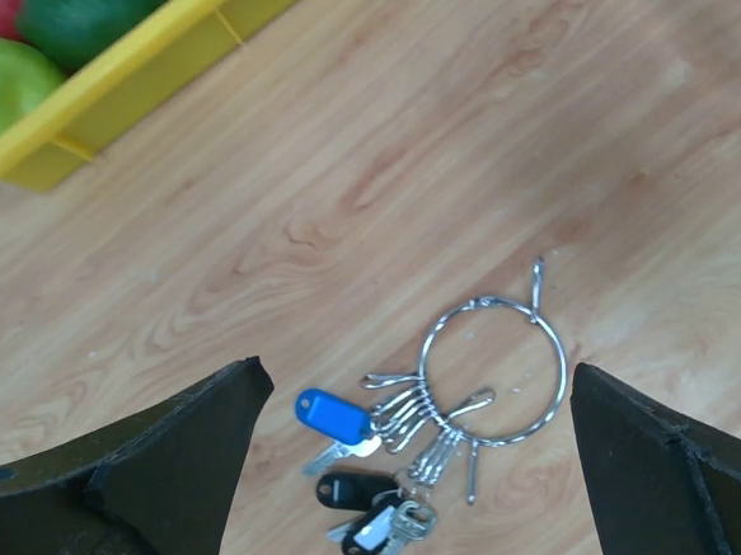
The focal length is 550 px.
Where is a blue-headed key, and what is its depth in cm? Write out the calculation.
Position in the image: (326, 412)
Endpoints: (297, 400), (371, 435)
Apparent size = sqrt((371 - 297)^2 + (435 - 400)^2) = 82 px
Real size ≈ 5.0 cm
Depth = focal length * real size / apparent size = 550 * 5.0 / 82 = 33.5 cm
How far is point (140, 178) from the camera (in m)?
0.361
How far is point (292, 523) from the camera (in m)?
0.324
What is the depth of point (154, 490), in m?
0.091
